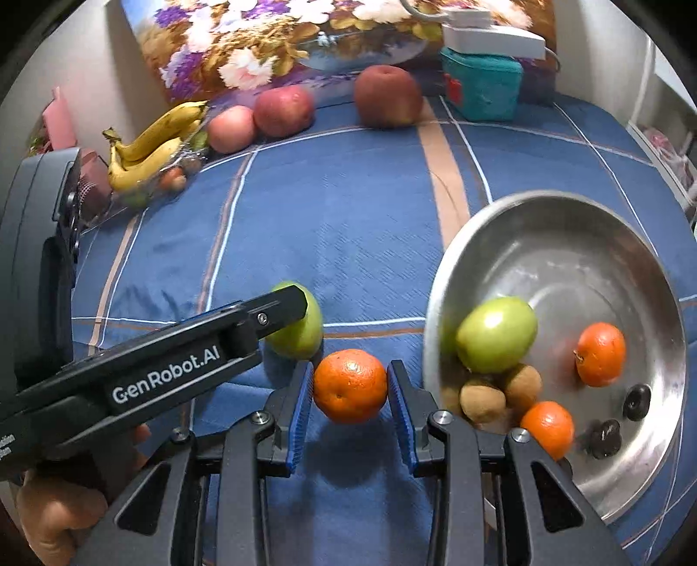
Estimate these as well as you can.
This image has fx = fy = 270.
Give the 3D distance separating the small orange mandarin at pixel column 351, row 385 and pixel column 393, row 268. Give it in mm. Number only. 96
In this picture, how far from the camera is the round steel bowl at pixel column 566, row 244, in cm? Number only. 15.1
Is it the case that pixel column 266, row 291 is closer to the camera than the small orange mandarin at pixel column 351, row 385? Nope.
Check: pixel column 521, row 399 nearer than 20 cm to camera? Yep.
